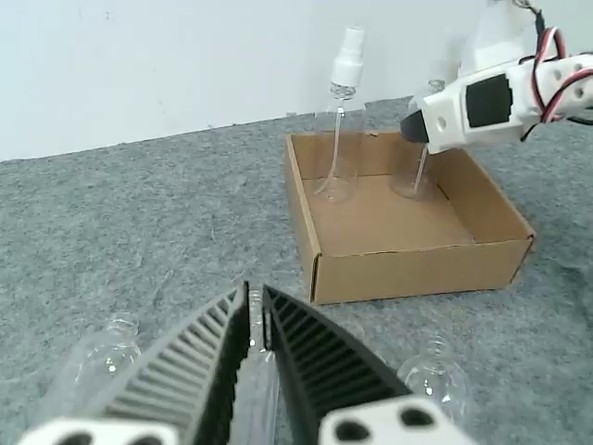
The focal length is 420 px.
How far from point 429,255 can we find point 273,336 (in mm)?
229

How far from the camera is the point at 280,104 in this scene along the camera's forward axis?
612mm

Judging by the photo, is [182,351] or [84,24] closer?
[182,351]

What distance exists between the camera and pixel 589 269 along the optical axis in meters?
0.37

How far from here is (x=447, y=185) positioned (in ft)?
1.53

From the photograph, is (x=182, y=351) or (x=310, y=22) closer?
(x=182, y=351)

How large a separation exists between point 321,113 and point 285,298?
34.1cm

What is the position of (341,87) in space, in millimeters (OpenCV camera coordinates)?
(44, -130, 395)

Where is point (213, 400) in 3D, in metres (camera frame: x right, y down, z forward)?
(-0.017, 0.036, 0.086)

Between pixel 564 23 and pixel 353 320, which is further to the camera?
pixel 564 23

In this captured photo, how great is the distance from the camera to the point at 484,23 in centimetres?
30.5

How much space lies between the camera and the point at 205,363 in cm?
9.4

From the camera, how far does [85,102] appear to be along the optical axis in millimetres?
530

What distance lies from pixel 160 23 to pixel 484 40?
37.2cm

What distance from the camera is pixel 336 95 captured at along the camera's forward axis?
404 mm

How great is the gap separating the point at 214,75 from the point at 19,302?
0.36m

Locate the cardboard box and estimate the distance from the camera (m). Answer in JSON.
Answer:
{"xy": [417, 255], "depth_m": 0.315}

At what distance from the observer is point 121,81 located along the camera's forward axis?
0.53 m
